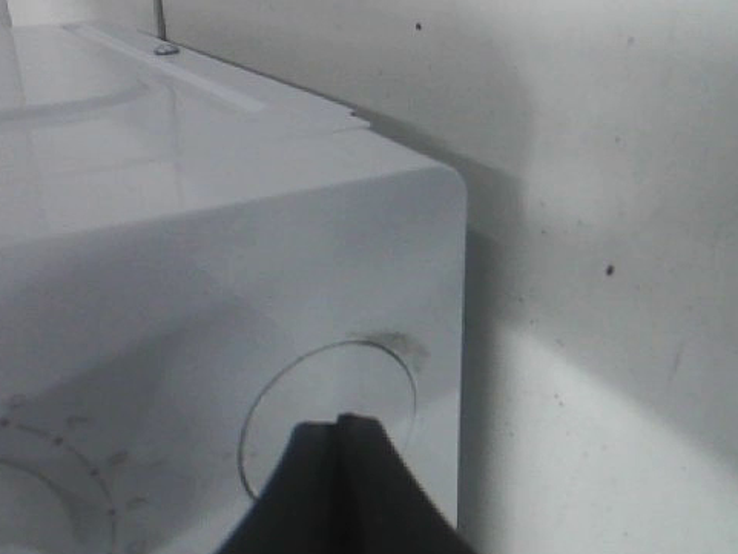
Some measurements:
From the lens, the round button seen at (x=372, y=376) is about 13.7 cm away.
The depth of the point at (x=111, y=106) is 17.8 cm.
Of the point at (x=586, y=408) and the point at (x=488, y=339), the one nearer the lens is the point at (x=586, y=408).
The distance between the camera and the point at (x=662, y=267) comes out to 11.9 cm.
The point at (x=632, y=252) is at a depth of 12.4 cm.
